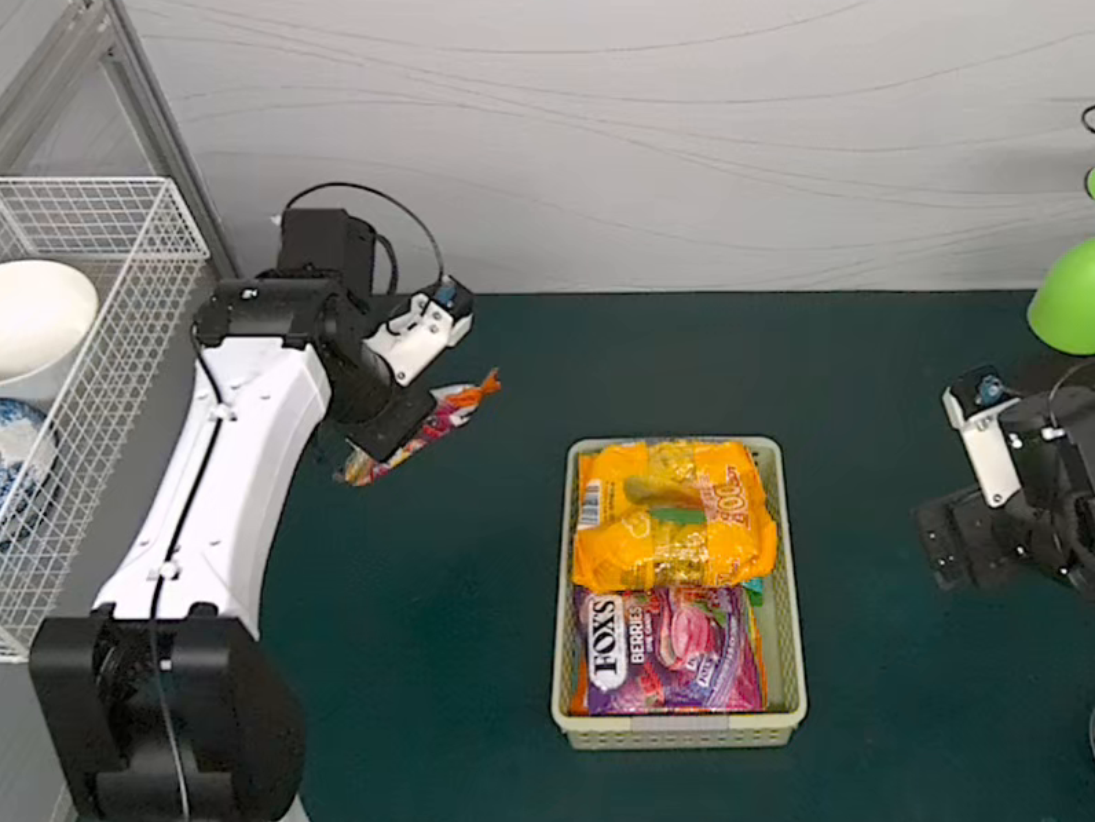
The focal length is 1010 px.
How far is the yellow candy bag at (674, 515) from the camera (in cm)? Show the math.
Real span ~ 18.6 cm
Opposite edges: (572, 515), (775, 515)
Span in the image = 775 - 572 = 203 px
Depth = focal length * real span / span in the image = 1010 * 18.6 / 203 = 92.5 cm
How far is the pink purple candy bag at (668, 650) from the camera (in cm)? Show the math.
Real span ~ 11.8 cm
Opposite edges: (668, 584), (668, 715)
Span in the image = 715 - 584 = 131 px
Depth = focal length * real span / span in the image = 1010 * 11.8 / 131 = 91.0 cm
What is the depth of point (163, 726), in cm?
44.1
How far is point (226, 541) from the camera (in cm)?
49.1
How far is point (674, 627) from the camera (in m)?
0.879
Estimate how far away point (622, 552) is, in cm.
88.2
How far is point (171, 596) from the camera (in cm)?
47.2
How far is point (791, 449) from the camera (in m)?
1.004
